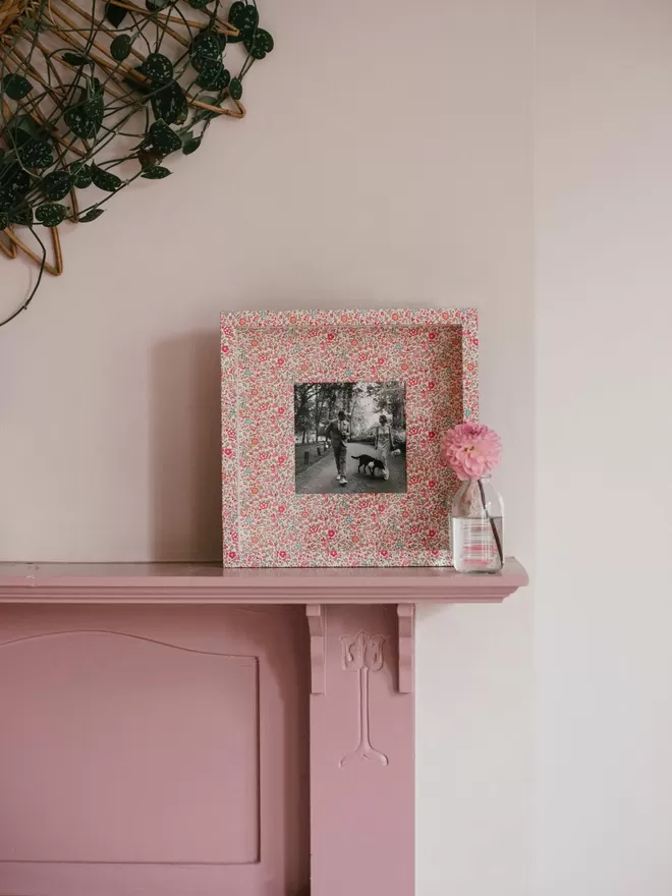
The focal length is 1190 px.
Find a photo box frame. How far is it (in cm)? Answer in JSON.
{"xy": [335, 418], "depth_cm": 119.9}
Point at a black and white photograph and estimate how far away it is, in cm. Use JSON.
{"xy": [350, 437], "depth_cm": 119.9}
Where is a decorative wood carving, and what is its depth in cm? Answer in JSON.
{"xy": [364, 664], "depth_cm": 121.7}
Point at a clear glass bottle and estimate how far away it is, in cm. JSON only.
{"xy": [478, 527], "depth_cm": 115.0}
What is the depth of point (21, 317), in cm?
126.9
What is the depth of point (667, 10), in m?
1.355
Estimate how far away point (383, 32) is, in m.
1.243
